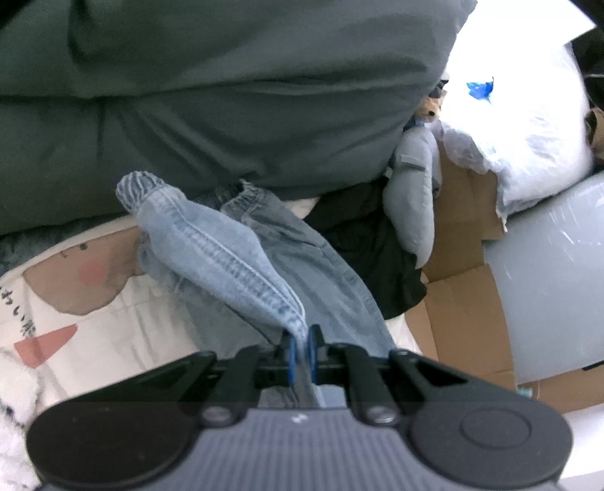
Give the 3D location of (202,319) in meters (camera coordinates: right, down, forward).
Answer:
(-0.121, 0.071, 0.338)

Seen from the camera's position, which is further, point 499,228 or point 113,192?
point 499,228

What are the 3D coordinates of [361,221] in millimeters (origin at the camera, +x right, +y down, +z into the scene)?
(110, -73, 476)

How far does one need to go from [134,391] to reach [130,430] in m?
0.018

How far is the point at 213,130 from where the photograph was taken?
267 mm

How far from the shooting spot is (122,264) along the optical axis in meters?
0.299

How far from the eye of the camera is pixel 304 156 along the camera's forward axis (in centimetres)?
35.4

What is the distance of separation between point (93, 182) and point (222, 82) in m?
0.177

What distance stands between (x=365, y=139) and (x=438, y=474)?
399 millimetres

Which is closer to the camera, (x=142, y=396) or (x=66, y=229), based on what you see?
(x=142, y=396)

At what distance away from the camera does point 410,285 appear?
0.486 m

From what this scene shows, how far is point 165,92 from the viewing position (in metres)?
0.198

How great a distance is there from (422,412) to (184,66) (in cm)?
25.9

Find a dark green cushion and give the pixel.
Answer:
(226, 94)

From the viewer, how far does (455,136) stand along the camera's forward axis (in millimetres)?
466

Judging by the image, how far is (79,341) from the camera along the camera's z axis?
0.247m

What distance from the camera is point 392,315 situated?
489mm

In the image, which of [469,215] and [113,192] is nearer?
[113,192]

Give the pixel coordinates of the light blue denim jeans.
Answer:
(226, 260)
